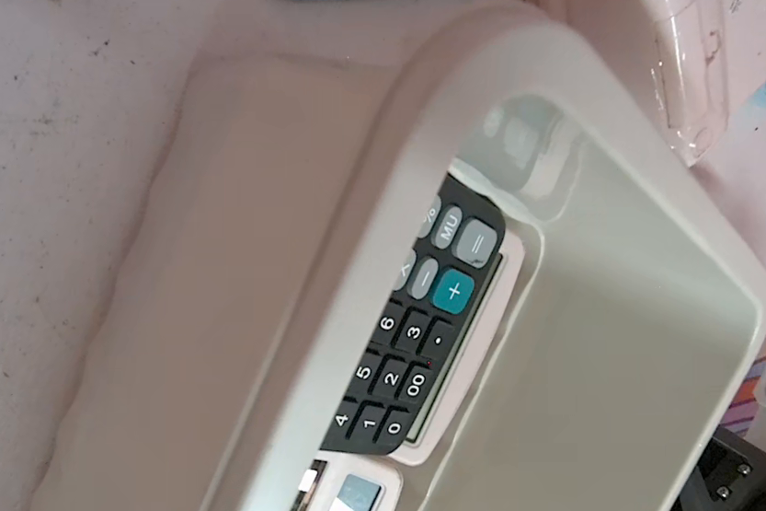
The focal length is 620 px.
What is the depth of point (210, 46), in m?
0.210
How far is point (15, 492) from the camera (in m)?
0.232
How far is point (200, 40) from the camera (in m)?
0.207
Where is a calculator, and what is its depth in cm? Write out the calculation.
Position in the image: (452, 261)
Edge pixels: (360, 453), (481, 196)
Size in pixels = √((481 - 360)² + (453 - 196)²) = 284 px
Actual size ≈ 11.7 cm
Distance from the camera = focal length × actual size / size in pixels = 620 × 11.7 / 284 = 25.5 cm
